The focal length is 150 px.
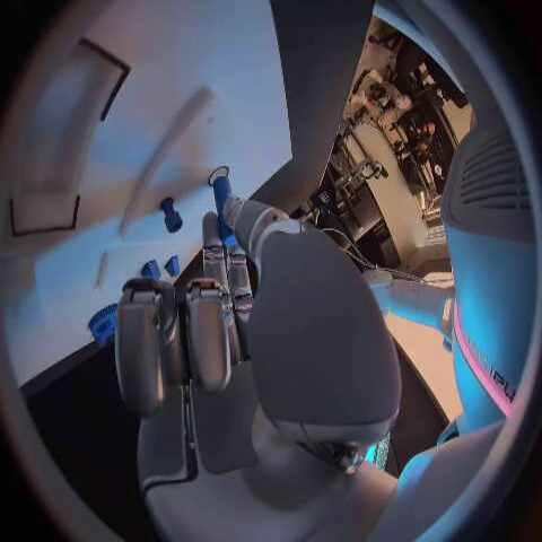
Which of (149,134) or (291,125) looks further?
(291,125)

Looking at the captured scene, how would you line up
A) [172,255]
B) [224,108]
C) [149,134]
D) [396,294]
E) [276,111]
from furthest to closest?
[396,294] → [172,255] → [276,111] → [224,108] → [149,134]

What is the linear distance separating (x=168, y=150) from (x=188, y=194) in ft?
0.154

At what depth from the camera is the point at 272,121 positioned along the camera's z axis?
117mm

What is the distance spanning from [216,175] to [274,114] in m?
0.071

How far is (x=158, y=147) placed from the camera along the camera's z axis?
65 millimetres

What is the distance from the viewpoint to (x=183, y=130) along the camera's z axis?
0.068 m

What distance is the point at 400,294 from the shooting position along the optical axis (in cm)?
32.9

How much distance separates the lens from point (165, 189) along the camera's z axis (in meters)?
0.091

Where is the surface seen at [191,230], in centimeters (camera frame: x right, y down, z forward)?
(-9.5, -3.9, 17.4)

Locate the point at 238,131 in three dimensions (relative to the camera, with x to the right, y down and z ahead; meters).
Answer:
(-0.024, -0.090, 0.103)

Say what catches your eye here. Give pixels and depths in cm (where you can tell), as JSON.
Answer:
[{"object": "board", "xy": [171, 102]}, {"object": "blue peg", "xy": [220, 190], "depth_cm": 11.9}]

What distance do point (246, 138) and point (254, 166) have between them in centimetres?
4.7

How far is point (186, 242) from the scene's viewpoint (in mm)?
187

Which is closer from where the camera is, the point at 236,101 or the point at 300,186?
the point at 236,101

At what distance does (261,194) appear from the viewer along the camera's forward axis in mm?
251

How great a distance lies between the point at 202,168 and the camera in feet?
0.349

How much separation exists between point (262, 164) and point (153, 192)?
0.424 feet
